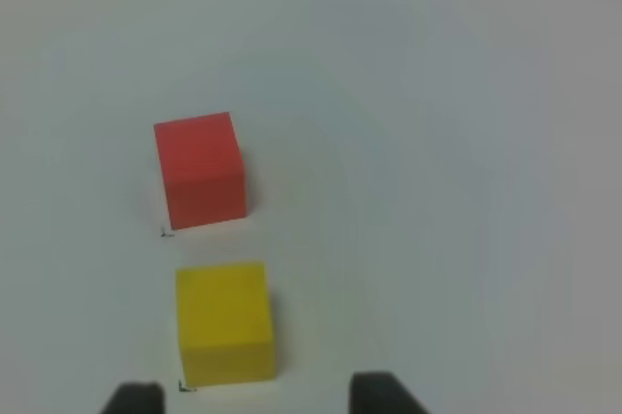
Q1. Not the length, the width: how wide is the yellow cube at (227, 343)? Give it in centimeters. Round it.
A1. Around 4 cm

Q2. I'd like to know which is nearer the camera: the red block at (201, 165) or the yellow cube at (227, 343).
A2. The yellow cube

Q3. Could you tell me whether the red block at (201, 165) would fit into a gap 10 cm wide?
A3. Yes

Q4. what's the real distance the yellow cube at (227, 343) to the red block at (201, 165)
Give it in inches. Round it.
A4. Around 4 in

